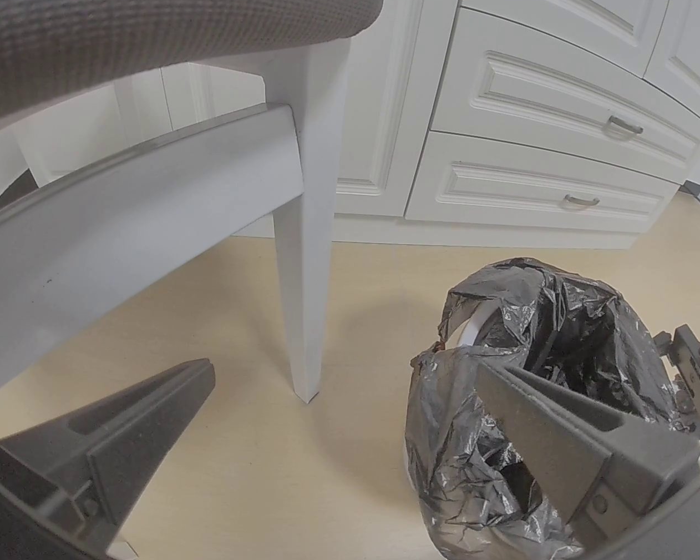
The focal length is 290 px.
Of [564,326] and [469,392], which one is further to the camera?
[564,326]

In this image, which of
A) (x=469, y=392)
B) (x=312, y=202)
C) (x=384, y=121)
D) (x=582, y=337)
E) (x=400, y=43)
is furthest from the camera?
(x=384, y=121)

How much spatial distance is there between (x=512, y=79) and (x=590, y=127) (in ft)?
0.675

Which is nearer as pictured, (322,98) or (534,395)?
(534,395)

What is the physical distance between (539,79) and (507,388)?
1.537 feet

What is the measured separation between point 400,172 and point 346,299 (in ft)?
0.771

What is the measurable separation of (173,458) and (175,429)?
36.3 centimetres

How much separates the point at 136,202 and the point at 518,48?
1.545 ft

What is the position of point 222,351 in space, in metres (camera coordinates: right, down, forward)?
(-0.193, 0.115, 0.421)

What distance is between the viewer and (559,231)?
0.594m

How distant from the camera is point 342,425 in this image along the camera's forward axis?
38.2cm

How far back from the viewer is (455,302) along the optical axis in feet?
0.738

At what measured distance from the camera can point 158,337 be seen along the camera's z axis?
41.4 centimetres

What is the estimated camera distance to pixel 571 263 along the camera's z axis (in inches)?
24.57

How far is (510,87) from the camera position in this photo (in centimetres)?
33.0

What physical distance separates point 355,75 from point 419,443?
1.334ft

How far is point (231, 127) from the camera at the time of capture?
79 millimetres

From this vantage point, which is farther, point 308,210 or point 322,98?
point 308,210

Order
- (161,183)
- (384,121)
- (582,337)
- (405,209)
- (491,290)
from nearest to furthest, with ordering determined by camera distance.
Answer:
(161,183) → (491,290) → (582,337) → (384,121) → (405,209)

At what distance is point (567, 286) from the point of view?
240 millimetres

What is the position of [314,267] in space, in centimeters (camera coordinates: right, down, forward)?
(-2.1, -0.7, 17.2)

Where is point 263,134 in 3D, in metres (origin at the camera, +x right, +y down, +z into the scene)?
(-0.031, -0.050, 0.089)

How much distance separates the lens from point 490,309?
19.4 cm
